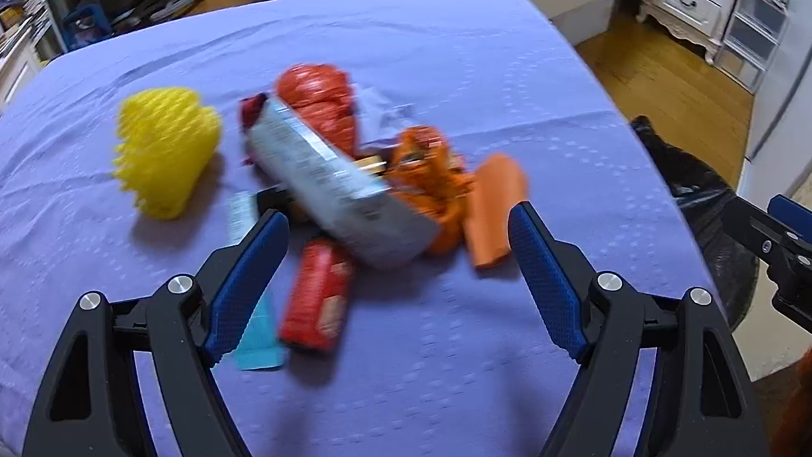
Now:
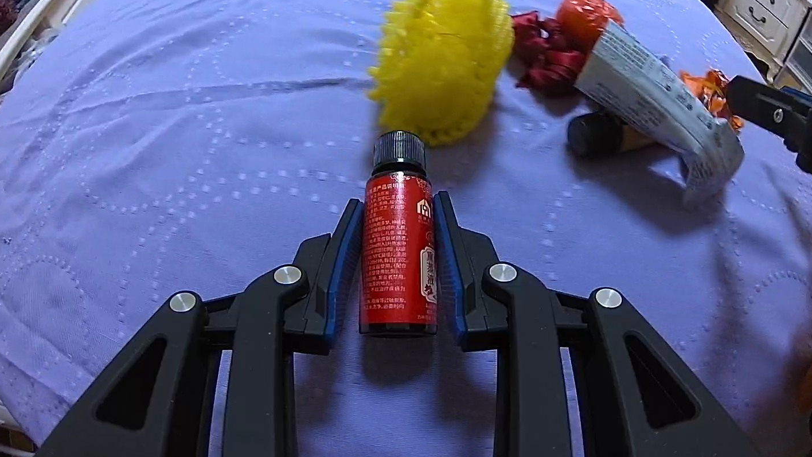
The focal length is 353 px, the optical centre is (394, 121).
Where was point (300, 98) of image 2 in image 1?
[111, 185]
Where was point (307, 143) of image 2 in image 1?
[107, 218]
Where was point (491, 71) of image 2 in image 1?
[173, 167]
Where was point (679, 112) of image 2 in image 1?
[311, 188]
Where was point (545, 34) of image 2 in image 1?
hidden
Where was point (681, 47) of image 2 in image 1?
[472, 81]
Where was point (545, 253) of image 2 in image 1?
hidden
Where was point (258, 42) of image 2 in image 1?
[101, 139]
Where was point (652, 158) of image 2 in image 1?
hidden
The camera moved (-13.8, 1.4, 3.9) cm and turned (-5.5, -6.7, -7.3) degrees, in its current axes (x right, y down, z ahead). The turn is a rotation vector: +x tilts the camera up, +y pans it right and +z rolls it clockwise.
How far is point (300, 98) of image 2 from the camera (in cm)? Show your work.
In image 1: (111, 185)
Lens distortion: too large to triangulate
Estimated depth ≈ 18.0 cm
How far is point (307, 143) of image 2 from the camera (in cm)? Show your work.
In image 1: (107, 218)
Lens distortion: too large to triangulate
Estimated depth ≈ 16.0 cm
